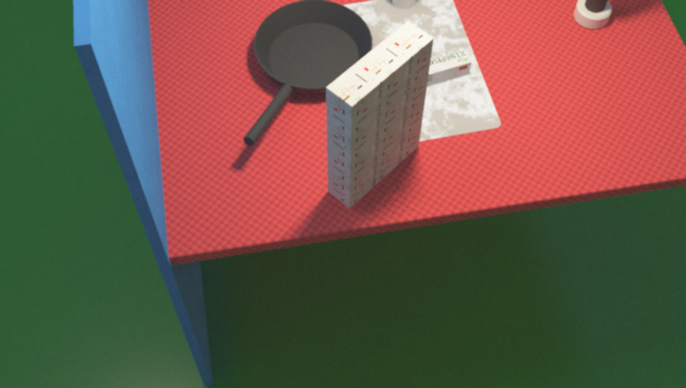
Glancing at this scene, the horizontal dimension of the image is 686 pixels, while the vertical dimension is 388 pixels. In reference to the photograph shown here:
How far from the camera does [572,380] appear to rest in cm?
204.3

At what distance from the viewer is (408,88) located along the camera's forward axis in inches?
56.48

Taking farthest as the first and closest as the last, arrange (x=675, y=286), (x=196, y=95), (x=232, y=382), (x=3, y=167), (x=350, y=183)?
(x=3, y=167)
(x=675, y=286)
(x=232, y=382)
(x=196, y=95)
(x=350, y=183)

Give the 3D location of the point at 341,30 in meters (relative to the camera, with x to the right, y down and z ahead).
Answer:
(-0.003, -0.345, 1.798)

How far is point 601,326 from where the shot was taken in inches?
83.38

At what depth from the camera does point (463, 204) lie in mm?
1574

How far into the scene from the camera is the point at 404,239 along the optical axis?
2.246m

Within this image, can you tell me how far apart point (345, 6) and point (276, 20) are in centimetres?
14.6

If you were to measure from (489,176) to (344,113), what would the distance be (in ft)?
1.282

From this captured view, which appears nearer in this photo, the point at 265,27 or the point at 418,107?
the point at 418,107

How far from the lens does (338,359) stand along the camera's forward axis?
6.784 feet

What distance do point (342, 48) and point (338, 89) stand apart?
0.463 m

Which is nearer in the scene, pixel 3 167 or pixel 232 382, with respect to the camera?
pixel 232 382

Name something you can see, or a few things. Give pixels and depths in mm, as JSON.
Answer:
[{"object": "pan", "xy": [307, 50], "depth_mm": 1767}]

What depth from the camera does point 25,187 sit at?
2327mm

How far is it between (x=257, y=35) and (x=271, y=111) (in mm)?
209

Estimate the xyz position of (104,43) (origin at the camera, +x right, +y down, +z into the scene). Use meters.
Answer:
(-0.317, -0.201, 1.139)

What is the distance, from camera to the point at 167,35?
1793 mm
